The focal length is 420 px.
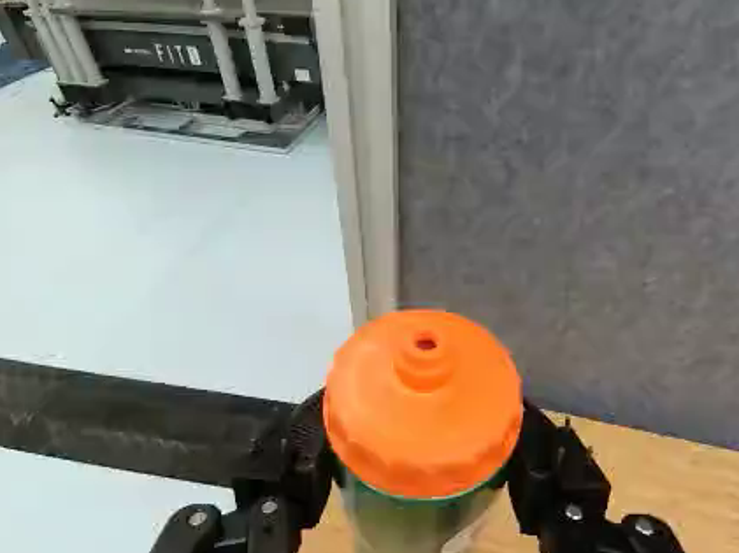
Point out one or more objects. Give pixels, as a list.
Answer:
- green bottle (413, 550)
- orange cap (425, 401)

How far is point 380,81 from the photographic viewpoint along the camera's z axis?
26.8 centimetres

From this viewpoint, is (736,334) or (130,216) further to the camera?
(130,216)

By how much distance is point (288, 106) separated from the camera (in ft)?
8.07

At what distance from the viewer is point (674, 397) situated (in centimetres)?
36.1

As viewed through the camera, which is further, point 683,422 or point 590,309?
point 683,422

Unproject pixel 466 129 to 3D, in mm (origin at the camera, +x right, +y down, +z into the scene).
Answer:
(64, -96, 284)

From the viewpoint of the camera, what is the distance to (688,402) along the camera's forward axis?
35.9 centimetres

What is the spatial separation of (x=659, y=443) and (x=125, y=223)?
7.218 feet

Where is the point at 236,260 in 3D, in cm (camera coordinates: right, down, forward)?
(-53.4, -5.5, 179.1)

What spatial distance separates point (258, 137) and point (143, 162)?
61.9cm

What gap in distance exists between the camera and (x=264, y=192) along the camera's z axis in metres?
2.18

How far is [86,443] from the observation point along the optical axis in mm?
1196

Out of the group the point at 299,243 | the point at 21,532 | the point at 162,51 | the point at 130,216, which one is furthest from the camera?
the point at 162,51

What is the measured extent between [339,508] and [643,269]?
0.32m

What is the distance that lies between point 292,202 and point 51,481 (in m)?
1.39

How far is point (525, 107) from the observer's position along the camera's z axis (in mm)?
264

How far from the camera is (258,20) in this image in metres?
2.11
